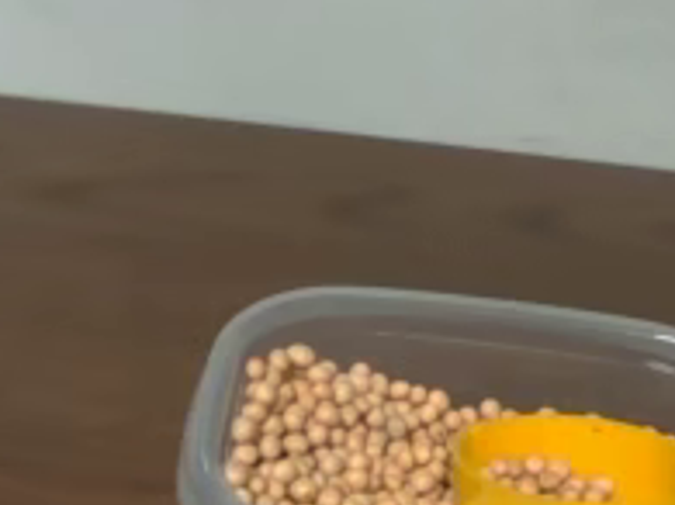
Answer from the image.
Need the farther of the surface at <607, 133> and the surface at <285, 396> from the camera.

surface at <607, 133>

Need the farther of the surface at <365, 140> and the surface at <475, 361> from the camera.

surface at <365, 140>

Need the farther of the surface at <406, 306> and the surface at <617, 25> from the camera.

surface at <617, 25>

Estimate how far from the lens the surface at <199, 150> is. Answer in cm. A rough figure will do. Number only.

58

